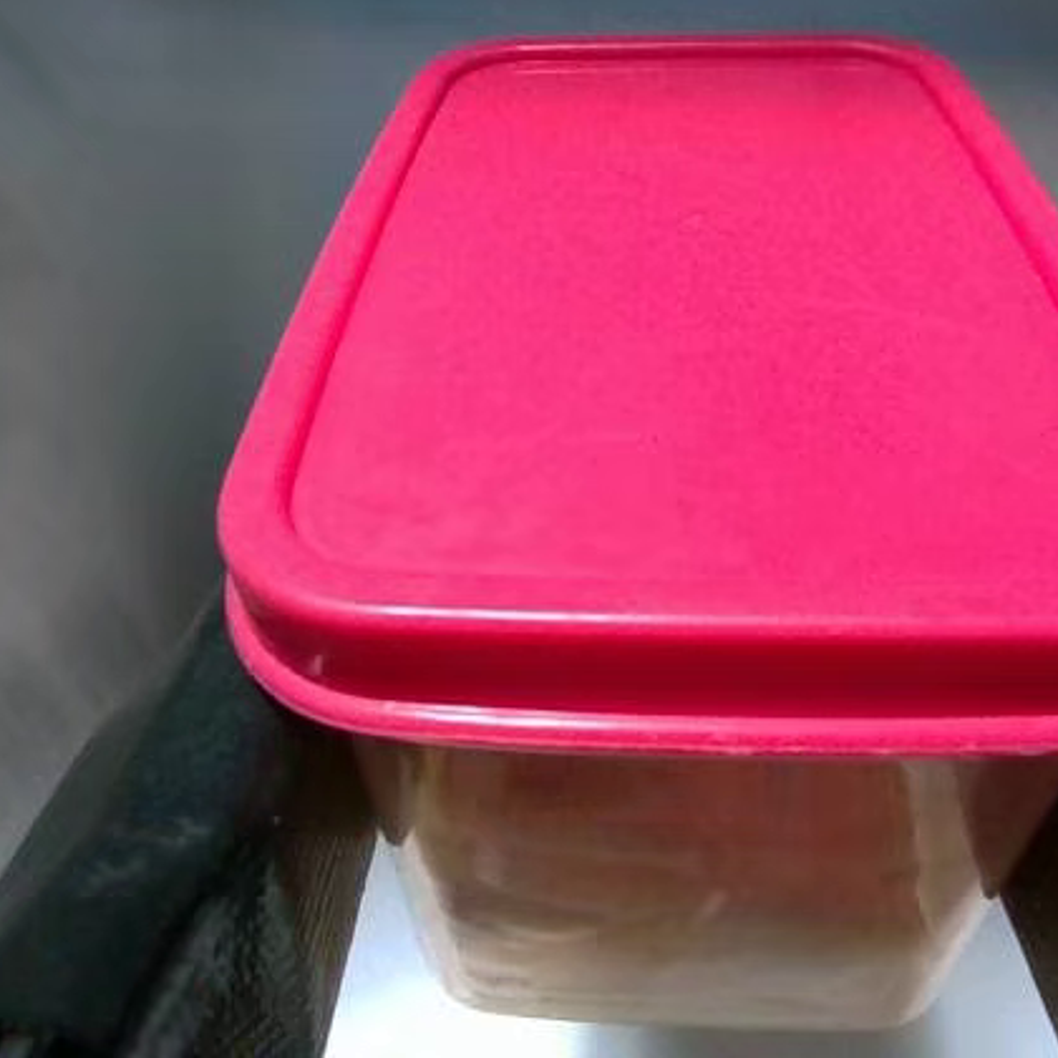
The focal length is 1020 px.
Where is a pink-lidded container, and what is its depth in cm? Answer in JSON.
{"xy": [724, 497], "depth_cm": 6.2}
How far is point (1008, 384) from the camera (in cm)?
6.9
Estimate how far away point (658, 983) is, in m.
0.089
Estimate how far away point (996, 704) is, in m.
0.056
